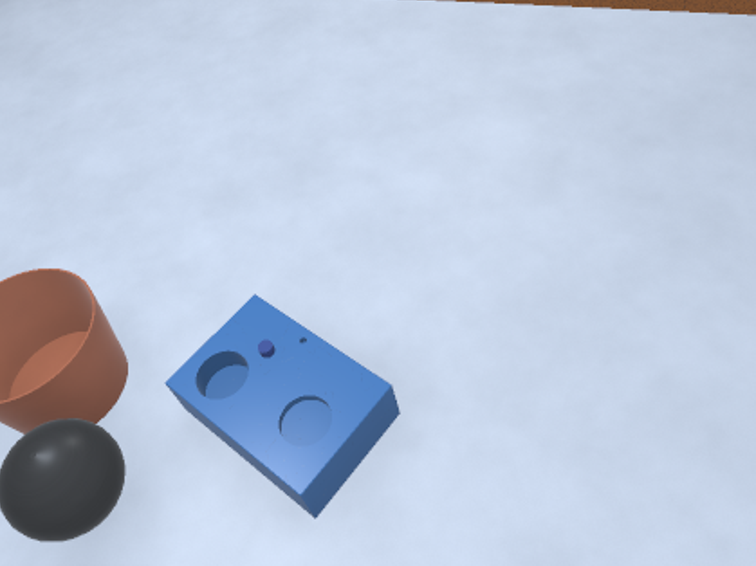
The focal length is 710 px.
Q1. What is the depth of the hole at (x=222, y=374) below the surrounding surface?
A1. 18 mm

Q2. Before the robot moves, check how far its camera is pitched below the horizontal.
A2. 53°

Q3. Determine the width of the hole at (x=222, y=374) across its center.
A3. 33 mm

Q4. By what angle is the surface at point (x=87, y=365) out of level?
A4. 83°

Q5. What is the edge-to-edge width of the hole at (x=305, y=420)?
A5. 31 mm

